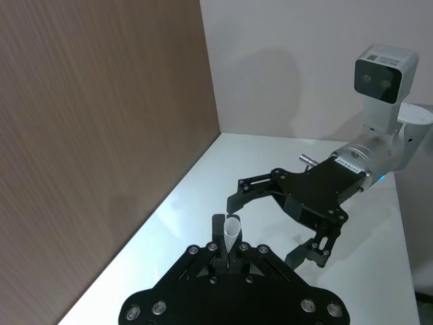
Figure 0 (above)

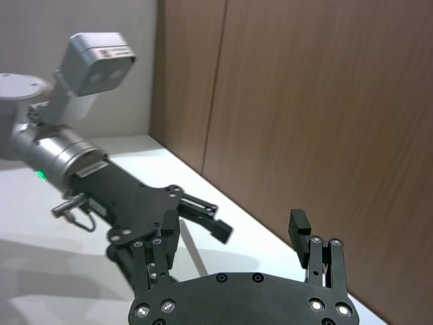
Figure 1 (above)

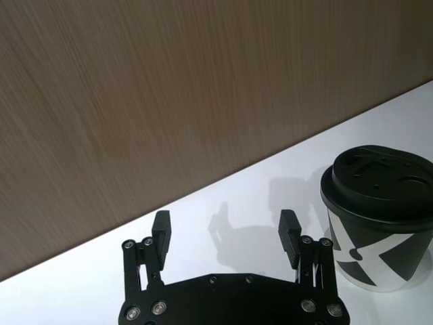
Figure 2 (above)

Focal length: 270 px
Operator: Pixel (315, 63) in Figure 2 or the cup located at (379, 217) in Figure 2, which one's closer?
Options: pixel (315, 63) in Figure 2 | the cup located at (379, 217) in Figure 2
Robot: the cup located at (379, 217) in Figure 2
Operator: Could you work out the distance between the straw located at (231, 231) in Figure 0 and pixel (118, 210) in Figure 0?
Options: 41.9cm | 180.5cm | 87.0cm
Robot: 41.9cm
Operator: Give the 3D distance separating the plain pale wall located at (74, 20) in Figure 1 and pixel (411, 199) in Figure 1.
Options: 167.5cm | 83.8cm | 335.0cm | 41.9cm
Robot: 83.8cm
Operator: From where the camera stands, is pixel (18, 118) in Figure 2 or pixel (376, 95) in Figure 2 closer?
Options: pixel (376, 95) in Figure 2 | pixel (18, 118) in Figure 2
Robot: pixel (18, 118) in Figure 2
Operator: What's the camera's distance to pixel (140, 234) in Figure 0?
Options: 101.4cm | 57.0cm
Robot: 57.0cm
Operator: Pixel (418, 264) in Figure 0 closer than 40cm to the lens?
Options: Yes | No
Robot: No
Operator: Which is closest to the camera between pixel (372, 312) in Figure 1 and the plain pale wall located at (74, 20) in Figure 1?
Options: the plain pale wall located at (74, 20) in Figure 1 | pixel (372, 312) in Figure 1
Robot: pixel (372, 312) in Figure 1
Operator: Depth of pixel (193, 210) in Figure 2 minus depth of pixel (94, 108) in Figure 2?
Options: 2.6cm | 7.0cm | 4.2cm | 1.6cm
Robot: 7.0cm
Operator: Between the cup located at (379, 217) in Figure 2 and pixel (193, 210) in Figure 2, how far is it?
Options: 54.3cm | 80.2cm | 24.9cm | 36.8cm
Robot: 24.9cm
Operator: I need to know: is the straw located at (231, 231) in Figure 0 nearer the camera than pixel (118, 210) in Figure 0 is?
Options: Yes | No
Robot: Yes
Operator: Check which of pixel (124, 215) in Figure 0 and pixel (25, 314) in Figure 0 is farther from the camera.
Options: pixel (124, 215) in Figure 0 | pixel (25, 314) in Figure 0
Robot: pixel (124, 215) in Figure 0
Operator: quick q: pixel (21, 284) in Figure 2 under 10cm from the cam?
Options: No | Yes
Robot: No
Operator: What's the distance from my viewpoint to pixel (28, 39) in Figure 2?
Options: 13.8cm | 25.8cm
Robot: 25.8cm
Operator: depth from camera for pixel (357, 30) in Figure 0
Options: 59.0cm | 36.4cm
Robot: 59.0cm
